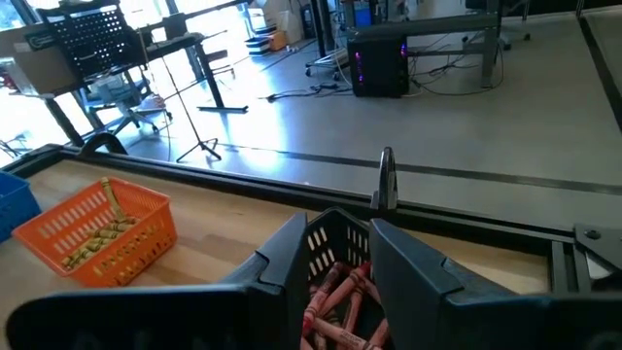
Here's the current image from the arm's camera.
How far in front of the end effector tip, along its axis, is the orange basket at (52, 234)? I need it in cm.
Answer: 22.3
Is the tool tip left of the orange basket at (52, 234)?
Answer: nope
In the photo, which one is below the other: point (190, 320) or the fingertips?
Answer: point (190, 320)
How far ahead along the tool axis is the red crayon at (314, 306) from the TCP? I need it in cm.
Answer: 8.4
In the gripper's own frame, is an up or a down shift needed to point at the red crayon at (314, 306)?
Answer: down
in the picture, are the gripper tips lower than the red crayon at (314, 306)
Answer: nope
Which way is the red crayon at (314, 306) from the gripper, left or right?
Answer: left
